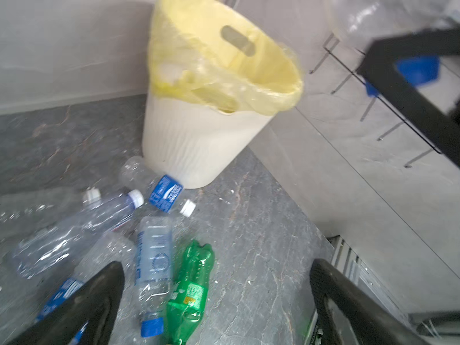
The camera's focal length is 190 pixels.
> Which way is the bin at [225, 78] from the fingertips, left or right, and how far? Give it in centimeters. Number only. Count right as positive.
1
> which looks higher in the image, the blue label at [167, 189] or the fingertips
the blue label at [167, 189]
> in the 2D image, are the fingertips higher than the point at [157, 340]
yes
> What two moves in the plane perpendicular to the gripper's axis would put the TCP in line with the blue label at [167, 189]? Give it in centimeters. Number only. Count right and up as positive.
[-10, -13]
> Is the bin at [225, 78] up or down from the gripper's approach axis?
up
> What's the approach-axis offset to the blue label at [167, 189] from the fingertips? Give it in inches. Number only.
10
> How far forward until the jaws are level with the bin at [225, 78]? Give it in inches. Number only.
8
